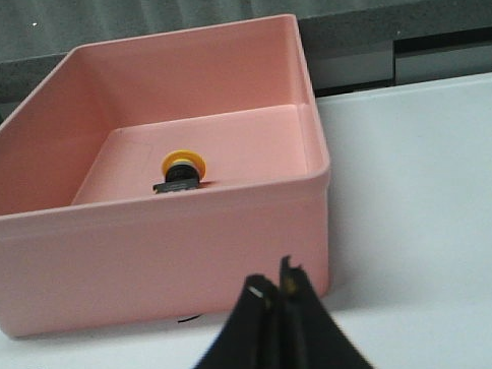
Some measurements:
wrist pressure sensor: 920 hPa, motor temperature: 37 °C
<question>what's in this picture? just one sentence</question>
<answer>a pink open-topped bin sits on a white surface with a small black and yellow object inside it, and the dark tips of a gripper show at the bottom.</answer>
<question>The spot at x=182, y=170 within 80 cm of the fingers' ends?</question>
<answer>yep</answer>
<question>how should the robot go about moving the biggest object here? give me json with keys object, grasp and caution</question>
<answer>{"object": "pink bin", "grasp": "pinch the top edge of one wall", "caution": "move slowly and keep it level so the thing inside doesn't slide around"}</answer>
<question>Looking at the image, is the pink bin at x=200, y=238 situated on the gripper's left or right?</question>
<answer>left</answer>
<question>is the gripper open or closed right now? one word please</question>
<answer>closed</answer>
<question>From the camera, how far is the pink bin at x=200, y=238?</question>
<answer>about 28.6 cm</answer>
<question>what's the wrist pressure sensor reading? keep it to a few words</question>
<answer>920 hPa</answer>
